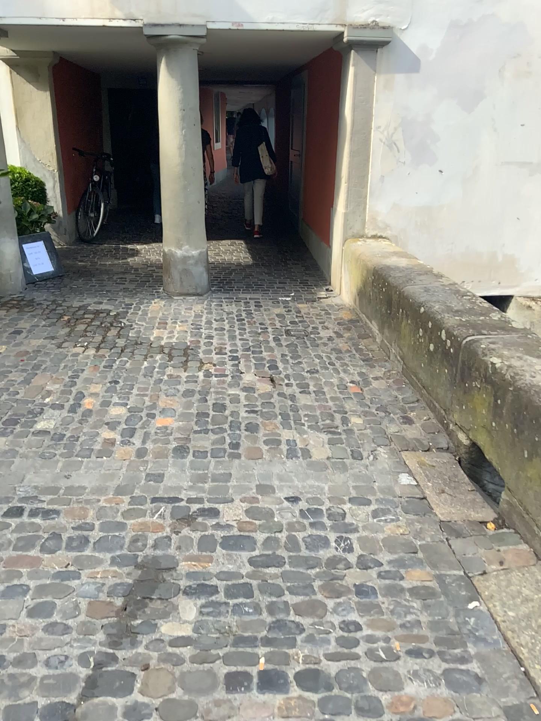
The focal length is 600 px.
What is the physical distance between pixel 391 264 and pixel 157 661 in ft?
11.5

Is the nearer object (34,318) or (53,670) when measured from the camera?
(53,670)

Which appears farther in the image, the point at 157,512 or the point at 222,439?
the point at 222,439

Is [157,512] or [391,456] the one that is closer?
[157,512]

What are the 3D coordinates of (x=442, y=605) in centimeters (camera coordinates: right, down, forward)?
(62, 90, 213)

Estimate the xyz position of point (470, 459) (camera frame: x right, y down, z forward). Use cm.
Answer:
(110, 58, 329)

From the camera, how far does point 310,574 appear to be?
7.35ft

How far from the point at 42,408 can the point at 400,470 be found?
2.02m

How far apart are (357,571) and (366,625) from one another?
0.86ft

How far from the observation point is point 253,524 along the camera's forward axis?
98.6 inches

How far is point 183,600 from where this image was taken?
2.09 m

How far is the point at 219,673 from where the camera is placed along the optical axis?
182cm

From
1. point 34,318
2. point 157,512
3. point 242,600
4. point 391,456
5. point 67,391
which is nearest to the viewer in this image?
point 242,600

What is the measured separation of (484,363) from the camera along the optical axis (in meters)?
2.79

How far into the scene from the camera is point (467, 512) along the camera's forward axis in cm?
268

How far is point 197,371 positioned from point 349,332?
1422mm

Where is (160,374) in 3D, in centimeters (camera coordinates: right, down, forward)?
(-71, 14, 393)

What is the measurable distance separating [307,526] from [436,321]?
1495mm

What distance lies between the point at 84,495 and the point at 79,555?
409mm

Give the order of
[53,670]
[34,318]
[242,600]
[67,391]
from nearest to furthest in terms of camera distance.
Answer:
[53,670] → [242,600] → [67,391] → [34,318]

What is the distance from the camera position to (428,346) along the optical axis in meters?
3.48

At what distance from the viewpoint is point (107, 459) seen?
2951mm

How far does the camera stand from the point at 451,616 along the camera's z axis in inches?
82.0
